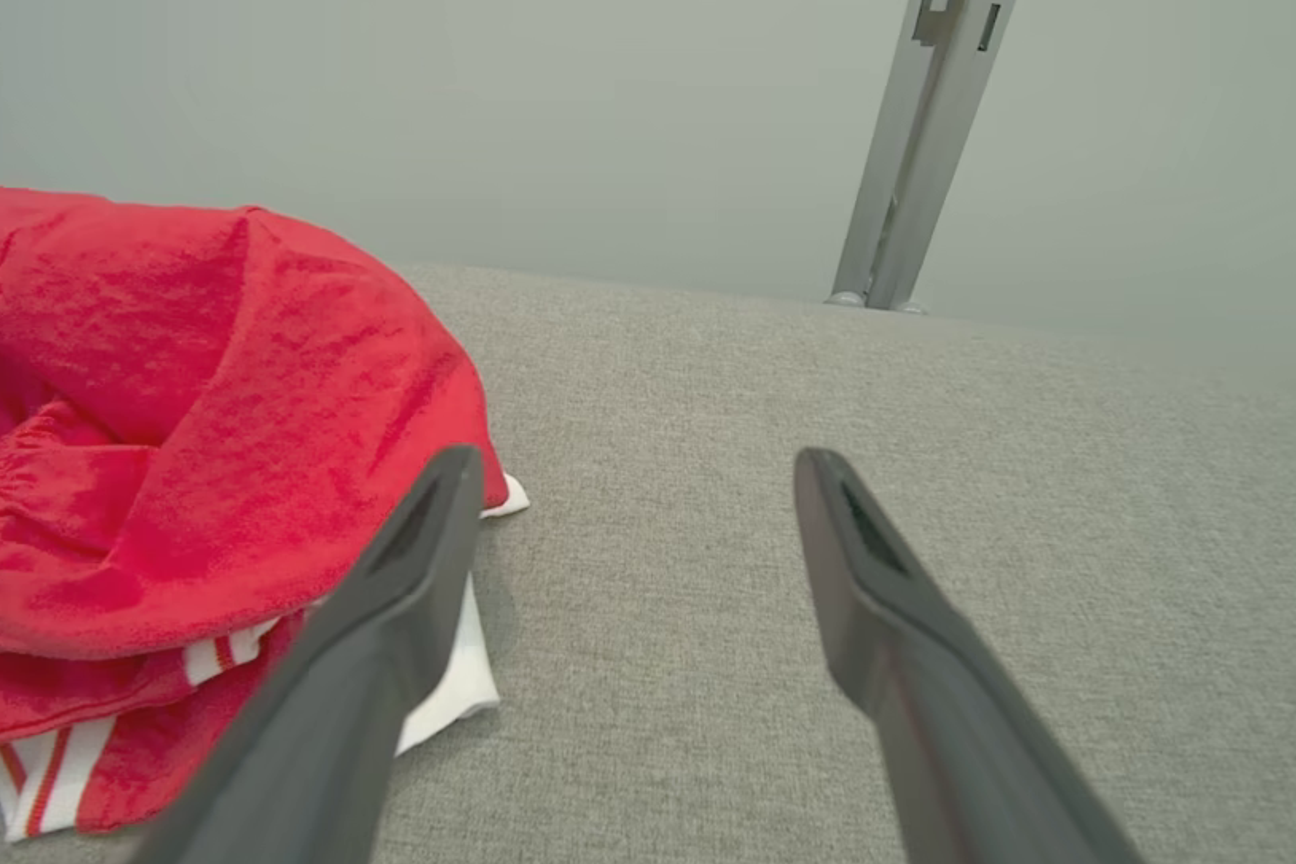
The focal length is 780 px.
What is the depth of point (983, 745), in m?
0.067
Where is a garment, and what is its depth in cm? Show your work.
Location: (74, 424)
Endpoints: (11, 838), (134, 206)
Size in the image = sqrt((134 - 11)^2 + (838 - 206)^2) = 644 px
Actual size: about 15.9 cm
Distance = focal length * actual size / size in the image = 780 * 15.9 / 644 = 19.3 cm
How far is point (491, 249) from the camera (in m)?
0.716
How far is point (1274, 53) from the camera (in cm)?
58.6
